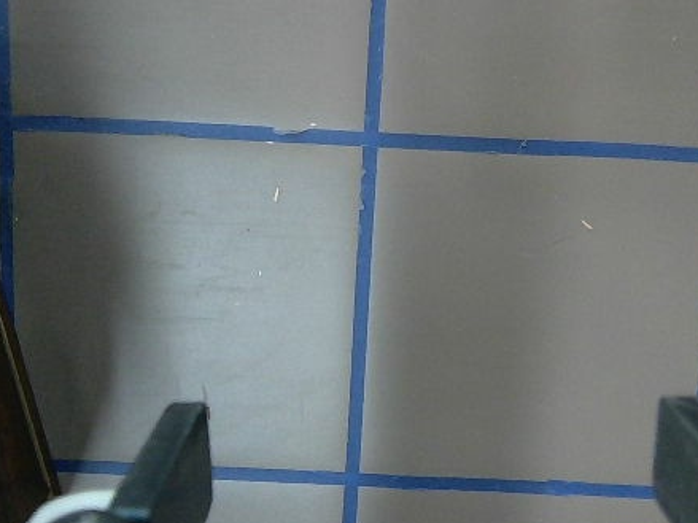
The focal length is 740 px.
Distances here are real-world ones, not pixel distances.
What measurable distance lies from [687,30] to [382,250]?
0.781 ft

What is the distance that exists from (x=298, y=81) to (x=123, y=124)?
0.12m

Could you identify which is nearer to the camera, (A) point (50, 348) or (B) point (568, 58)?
(B) point (568, 58)

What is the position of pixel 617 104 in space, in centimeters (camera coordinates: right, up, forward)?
(17.2, 10.1, 46.7)

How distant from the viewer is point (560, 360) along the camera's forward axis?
49.9cm

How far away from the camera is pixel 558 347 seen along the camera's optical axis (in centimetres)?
49.8

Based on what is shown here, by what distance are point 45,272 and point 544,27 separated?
0.36 metres

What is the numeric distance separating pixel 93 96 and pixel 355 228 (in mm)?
187

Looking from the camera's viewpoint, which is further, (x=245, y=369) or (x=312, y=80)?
(x=245, y=369)

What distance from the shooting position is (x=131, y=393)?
0.51 m

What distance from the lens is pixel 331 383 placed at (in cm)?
50.8

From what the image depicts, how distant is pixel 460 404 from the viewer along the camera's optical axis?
0.51 metres

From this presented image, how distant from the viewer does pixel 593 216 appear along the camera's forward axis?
18.92 inches

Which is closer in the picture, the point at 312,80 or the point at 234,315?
the point at 312,80

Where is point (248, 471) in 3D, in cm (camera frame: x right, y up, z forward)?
(-6.9, -14.5, 52.2)

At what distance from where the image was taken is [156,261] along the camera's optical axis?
0.50m

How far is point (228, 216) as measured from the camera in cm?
48.9

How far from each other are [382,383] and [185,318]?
0.14 meters

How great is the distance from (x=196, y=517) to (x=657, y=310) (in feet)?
1.39

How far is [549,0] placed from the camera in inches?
17.98

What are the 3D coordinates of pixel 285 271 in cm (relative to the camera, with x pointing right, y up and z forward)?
(-4.2, -0.6, 49.5)
